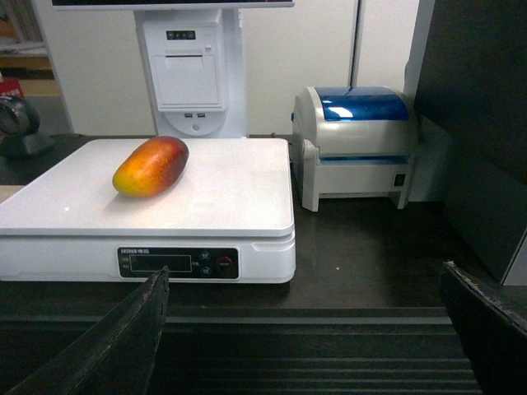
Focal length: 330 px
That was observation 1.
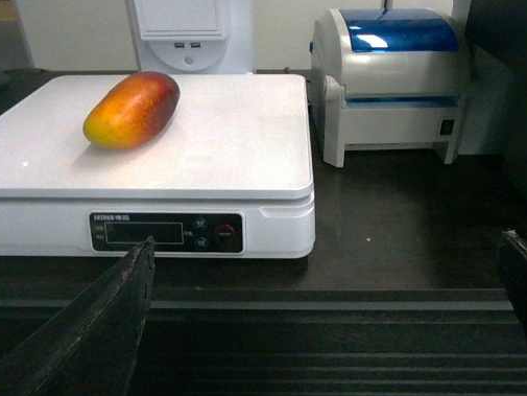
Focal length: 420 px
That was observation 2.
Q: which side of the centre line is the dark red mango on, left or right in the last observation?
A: left
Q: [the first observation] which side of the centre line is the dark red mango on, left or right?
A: left
